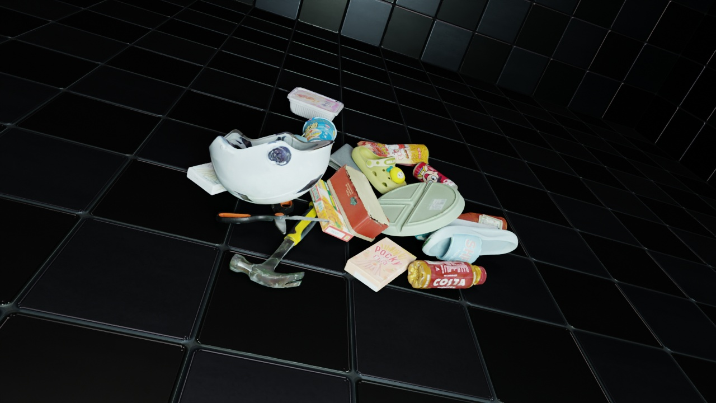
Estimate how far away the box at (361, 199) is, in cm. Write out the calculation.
Edges: (339, 168), (374, 238)
Real size parallel to the image plane ≈ 17.7 cm
Apparent size = √((374 - 339)² + (238 - 168)²) = 78 px
Focal length ≈ 510 px
Distance = focal length × real size / apparent size = 510 × 17.7 / 78 = 115.7 cm
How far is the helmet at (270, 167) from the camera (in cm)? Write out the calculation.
Edges: (210, 156), (329, 162)
Real size parallel to the image plane ≈ 25.3 cm
Apparent size = √((329 - 210)² + (162 - 156)²) = 119 px
Distance = focal length × real size / apparent size = 510 × 25.3 / 119 = 108.4 cm
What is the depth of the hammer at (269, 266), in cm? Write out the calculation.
Edges: (229, 269), (315, 213)
Real size parallel to the image plane ≈ 20.8 cm
Apparent size = √((315 - 229)² + (269 - 213)²) = 103 px
Distance = focal length × real size / apparent size = 510 × 20.8 / 103 = 103.0 cm
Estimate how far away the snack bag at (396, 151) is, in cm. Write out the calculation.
Edges: (358, 146), (428, 150)
Real size parallel to the image plane ≈ 21.7 cm
Apparent size = √((428 - 358)² + (150 - 146)²) = 70 px
Distance = focal length × real size / apparent size = 510 × 21.7 / 70 = 158.1 cm
